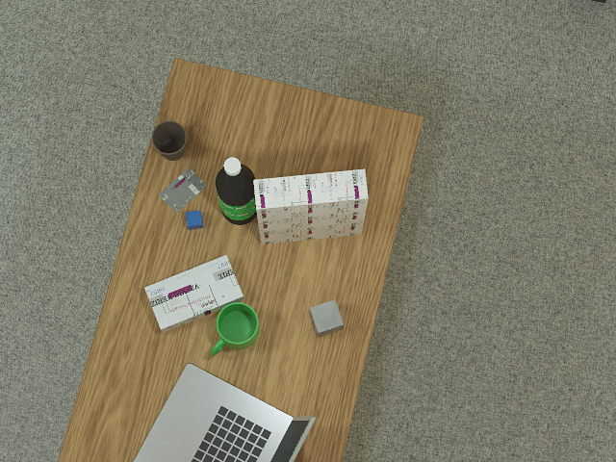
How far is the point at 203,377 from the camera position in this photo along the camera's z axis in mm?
2548

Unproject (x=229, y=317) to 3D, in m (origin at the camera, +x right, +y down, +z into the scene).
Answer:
(-0.156, 0.171, 2.584)

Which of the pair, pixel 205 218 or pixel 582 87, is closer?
pixel 205 218

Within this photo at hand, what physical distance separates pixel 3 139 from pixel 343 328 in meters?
1.284

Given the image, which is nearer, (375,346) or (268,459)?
(268,459)

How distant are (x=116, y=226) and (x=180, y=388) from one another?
0.915 m

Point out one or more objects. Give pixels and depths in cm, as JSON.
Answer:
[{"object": "mug", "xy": [236, 327], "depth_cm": 257.9}]

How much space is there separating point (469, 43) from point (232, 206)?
1.239m

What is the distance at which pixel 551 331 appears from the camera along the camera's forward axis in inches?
130.14

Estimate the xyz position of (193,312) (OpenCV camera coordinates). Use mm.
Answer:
(-223, 159, 2549)

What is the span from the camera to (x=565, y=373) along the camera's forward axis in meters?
3.281

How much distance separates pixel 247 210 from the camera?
2.537 metres

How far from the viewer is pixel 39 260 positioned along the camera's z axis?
3343 millimetres

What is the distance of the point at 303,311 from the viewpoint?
2591 mm

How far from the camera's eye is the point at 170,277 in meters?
2.564

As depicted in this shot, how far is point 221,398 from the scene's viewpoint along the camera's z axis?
253.8cm

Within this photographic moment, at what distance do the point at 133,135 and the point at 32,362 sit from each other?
64.5 centimetres
